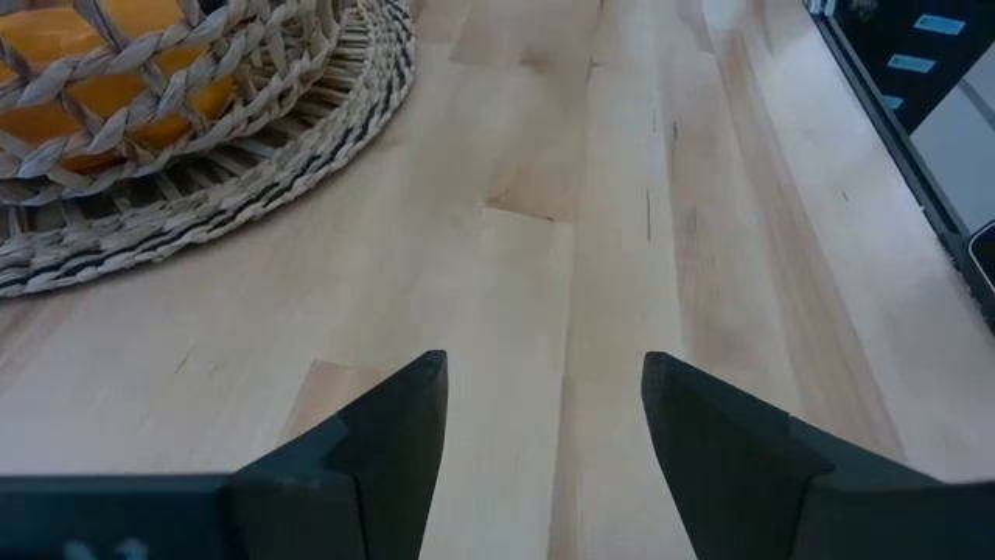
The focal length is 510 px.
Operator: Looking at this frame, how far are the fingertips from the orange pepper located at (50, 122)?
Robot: approximately 184 mm
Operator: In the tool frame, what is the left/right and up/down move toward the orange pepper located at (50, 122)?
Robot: left by 159 mm; up by 50 mm
